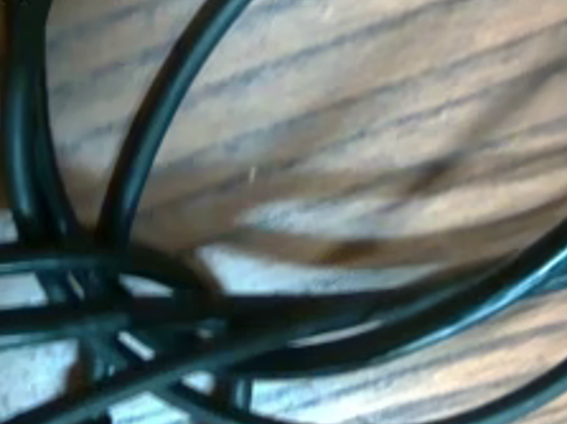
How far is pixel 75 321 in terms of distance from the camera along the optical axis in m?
0.115

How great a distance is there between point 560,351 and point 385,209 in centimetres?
4.9

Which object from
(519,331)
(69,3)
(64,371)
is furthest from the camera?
(519,331)

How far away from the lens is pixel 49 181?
108 millimetres

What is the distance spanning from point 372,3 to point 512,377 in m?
0.075

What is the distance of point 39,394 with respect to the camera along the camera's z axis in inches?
4.89

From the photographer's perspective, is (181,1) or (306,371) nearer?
(181,1)

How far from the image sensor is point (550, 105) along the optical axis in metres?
0.130

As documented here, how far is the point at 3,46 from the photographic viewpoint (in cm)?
10.1

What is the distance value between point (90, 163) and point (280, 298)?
0.122ft

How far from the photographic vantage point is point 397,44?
0.387ft

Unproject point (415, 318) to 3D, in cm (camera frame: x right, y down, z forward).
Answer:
(2.1, 1.7, 13.5)

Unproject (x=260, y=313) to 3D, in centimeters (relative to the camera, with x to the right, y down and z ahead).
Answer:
(-0.4, 1.6, 12.7)

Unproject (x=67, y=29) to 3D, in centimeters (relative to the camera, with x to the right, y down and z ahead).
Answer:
(-2.8, -2.3, 10.3)

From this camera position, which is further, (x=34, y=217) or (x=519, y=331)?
(x=519, y=331)

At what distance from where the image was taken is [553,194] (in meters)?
0.138

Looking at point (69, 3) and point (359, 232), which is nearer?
point (69, 3)

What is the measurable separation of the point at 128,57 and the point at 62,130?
13 millimetres

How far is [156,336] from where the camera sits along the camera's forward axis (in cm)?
12.1

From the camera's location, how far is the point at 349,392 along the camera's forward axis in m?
0.143

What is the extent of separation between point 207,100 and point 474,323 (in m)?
0.056

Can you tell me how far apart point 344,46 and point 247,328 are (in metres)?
0.044

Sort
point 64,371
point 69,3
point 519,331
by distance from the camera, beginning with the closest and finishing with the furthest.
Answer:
point 69,3 < point 64,371 < point 519,331
